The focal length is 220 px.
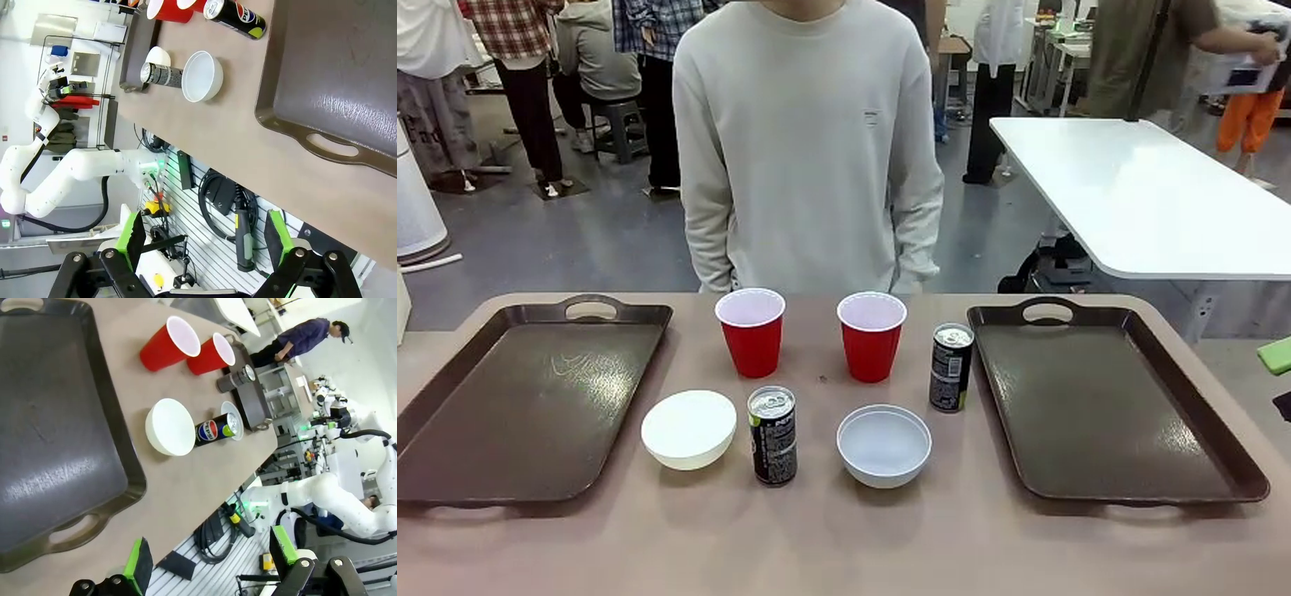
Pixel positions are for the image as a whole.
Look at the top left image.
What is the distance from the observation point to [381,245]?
0.221 m

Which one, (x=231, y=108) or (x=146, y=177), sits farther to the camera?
(x=146, y=177)

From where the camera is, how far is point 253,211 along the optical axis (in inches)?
22.59

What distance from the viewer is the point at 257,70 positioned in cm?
39.5

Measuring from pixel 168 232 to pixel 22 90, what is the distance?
10.917 feet

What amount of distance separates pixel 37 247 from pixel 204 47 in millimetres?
4664

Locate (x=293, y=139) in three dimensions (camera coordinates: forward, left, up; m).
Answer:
(0.346, -0.154, 0.025)

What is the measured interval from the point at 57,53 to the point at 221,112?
10.828 feet

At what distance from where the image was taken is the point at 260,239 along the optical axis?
1.860ft

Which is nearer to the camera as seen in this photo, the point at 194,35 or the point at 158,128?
the point at 194,35

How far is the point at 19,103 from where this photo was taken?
2632 millimetres

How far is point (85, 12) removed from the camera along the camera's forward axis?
2617mm

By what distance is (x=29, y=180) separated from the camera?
334.6 centimetres

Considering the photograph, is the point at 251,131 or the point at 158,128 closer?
the point at 251,131

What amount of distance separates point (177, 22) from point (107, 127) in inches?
146.57

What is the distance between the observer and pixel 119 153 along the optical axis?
0.903 metres

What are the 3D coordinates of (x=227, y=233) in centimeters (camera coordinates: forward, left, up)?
(66.8, -8.9, -24.9)
